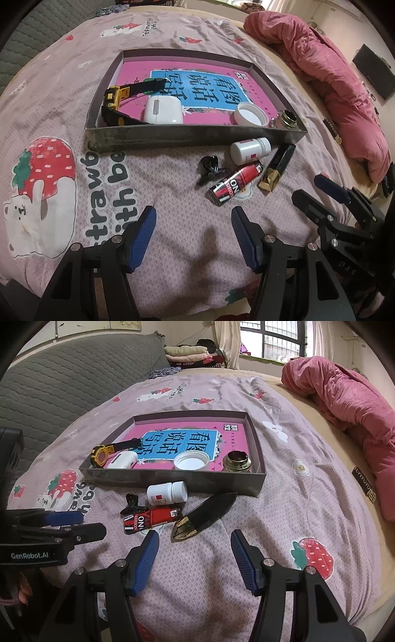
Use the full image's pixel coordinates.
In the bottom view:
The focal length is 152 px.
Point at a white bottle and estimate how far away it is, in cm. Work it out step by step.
Pixel: (166, 493)
Edge pixels: (165, 483), (169, 504)
Apparent size = √((169 − 165)² + (504 − 483)²) = 21 px
Physical size ≈ 2.6 cm
Distance = focal length × physical size ÷ apparent size = 152 × 2.6 ÷ 21 = 18.8 cm
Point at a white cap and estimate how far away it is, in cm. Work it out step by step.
Pixel: (190, 460)
Edge pixels: (173, 460), (209, 460)
Apparent size = 209 − 173 = 36 px
Physical size ≈ 5.1 cm
Distance = focal length × physical size ÷ apparent size = 152 × 5.1 ÷ 36 = 21.5 cm
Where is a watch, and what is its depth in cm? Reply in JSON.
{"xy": [101, 454], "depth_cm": 24.0}
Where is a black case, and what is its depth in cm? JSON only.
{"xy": [204, 514], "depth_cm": 16.6}
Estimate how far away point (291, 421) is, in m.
0.314
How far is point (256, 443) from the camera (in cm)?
22.2
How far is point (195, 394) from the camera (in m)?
0.487
